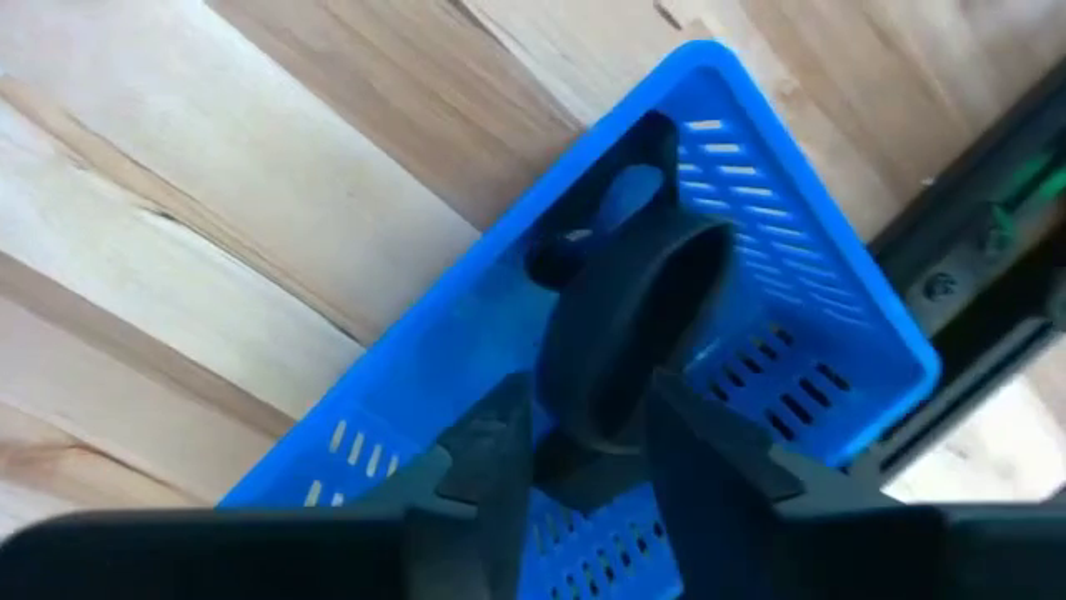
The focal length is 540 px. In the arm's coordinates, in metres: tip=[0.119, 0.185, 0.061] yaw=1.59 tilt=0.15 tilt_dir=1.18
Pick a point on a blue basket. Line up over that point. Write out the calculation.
Blue basket: pixel (502, 317)
Where the gripper would land: (575, 345)
Error right in the picture ≈ -0.014 m
Error up in the picture ≈ -0.015 m, after correcting for the viewing angle (in raw pixels, the point is above the landing spot)
Picture right, in the arm's axes = (cos(yaw), sin(yaw)) = (cos(1.59), sin(1.59)) = (-0.019, 1.000)
Picture up, in the arm's axes = (-sin(yaw), cos(yaw)) = (-1.000, -0.019)
Move = error right × picture right + error up × picture up = -0.014 × (-0.019, 1.000) + (-0.015) × (-1.000, -0.019) = (0.015, -0.014) m
Goal = tip + move = (0.119, 0.185) + (0.015, -0.014) = (0.134, 0.171) m
Length of the move = √(0.015² + (-0.014)²) = 0.021 m
Lined up already (within 0.02 m)? 0.021 ≥ 0.02, so no
